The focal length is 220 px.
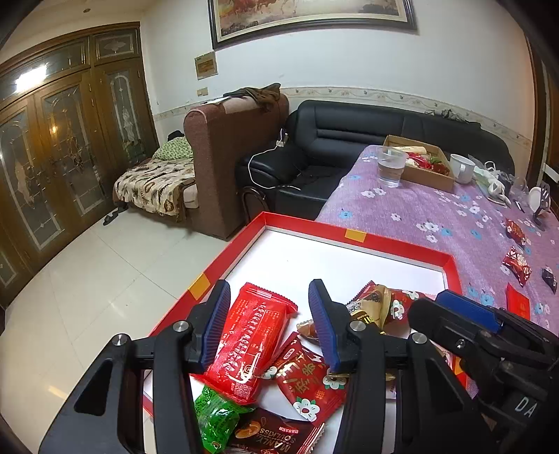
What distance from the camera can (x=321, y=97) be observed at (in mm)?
1528

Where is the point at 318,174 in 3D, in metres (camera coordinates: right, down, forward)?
(0.321, -0.350, 1.344)

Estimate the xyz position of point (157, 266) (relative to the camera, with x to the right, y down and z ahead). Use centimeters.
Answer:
(-78.7, 26.8, 137.2)

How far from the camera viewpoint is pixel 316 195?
3.690 ft

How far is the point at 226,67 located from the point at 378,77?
1445mm

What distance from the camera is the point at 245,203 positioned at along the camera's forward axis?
1.44 metres

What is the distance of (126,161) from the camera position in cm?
233.7

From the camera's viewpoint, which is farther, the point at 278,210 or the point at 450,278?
the point at 278,210

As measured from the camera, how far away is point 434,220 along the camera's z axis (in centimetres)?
29.4

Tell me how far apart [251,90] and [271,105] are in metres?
0.17

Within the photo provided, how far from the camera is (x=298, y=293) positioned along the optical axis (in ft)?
0.69

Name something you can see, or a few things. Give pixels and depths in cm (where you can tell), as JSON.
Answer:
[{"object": "red box", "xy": [394, 243], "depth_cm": 22.4}, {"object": "loose red packets", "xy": [516, 263]}]

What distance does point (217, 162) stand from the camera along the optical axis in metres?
1.19

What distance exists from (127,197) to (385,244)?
7.597 ft

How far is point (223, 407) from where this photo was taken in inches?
4.25

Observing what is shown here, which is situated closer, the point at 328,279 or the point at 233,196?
the point at 328,279

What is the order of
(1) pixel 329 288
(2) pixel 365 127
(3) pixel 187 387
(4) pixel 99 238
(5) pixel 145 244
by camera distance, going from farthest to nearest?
(4) pixel 99 238 → (5) pixel 145 244 → (2) pixel 365 127 → (1) pixel 329 288 → (3) pixel 187 387

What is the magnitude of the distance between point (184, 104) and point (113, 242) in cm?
181.6
